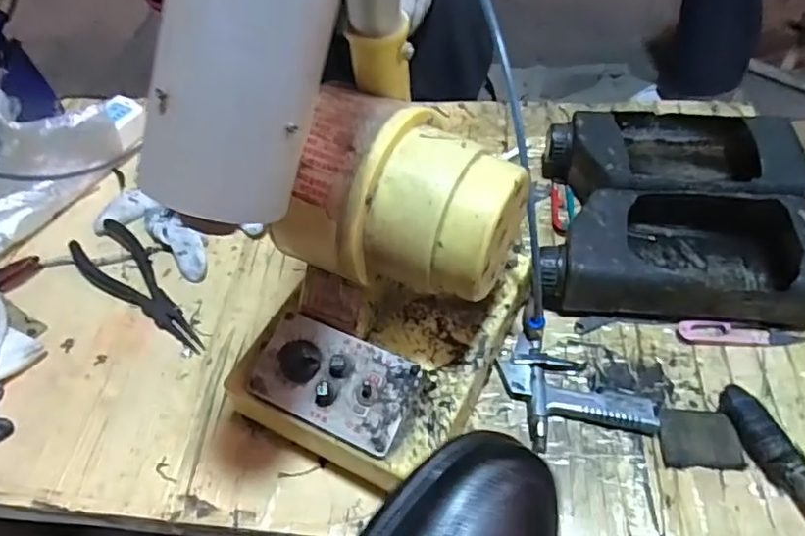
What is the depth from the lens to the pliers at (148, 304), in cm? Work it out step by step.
Edges: (68, 243), (203, 347)
Real span across the line of sight ≈ 16.3 cm
Span in pixels = √((203 - 68)² + (347 - 243)²) = 170 px
Focal length ≈ 590 px
Distance from the camera = focal length · real span / span in pixels = 590 · 16.3 / 170 = 56.6 cm
